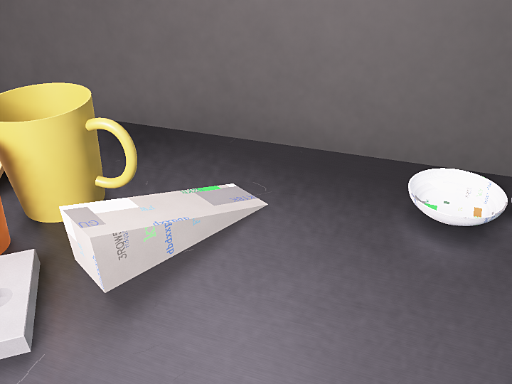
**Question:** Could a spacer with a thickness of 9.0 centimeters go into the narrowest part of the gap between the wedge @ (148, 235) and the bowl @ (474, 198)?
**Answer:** yep

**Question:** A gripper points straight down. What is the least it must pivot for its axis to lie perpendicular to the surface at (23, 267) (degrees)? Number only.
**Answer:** 0

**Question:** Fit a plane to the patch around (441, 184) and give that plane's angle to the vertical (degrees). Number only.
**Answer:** 48

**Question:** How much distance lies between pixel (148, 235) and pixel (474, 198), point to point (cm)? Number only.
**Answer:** 30.4

